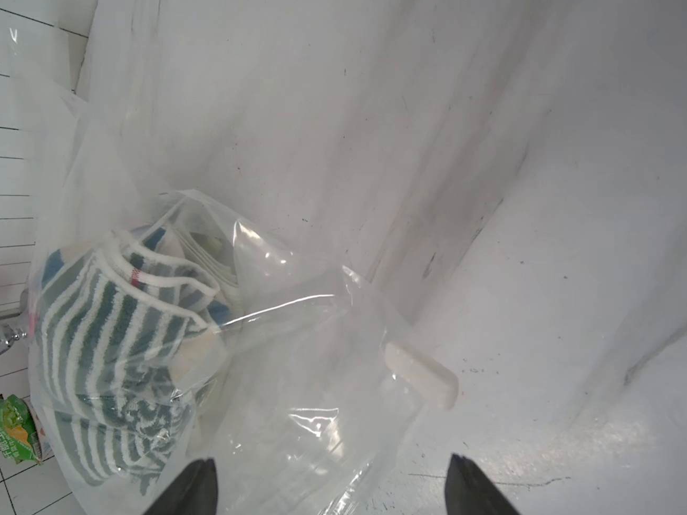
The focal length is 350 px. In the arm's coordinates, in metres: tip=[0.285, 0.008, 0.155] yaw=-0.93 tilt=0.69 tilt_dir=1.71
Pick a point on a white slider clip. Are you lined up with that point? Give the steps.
White slider clip: at (422, 373)
Going straight down, the gripper lands at: (474, 338)
Gap right in the picture ~ -0.032 m
Gap up in the picture ~ -0.030 m
Picture right, in the arm's axes = (cos(yaw), sin(yaw)) = (cos(-0.93), sin(-0.93)) = (0.598, -0.802)
Picture up, in the arm's axes = (-sin(yaw), cos(yaw)) = (0.802, 0.598)
Move = gap right * picture right + gap up * picture up = -0.032 * (0.598, -0.802) + (-0.030) * (0.802, 0.598) = (-0.043, 0.008) m
Target = tip + move = (0.285, 0.008) + (-0.043, 0.008) = (0.242, 0.016) m
Length of the move = sqrt((-0.043)**2 + 0.008**2) = 0.044 m
Lined up (within 0.02 m)? 0.044 >= 0.02, so no
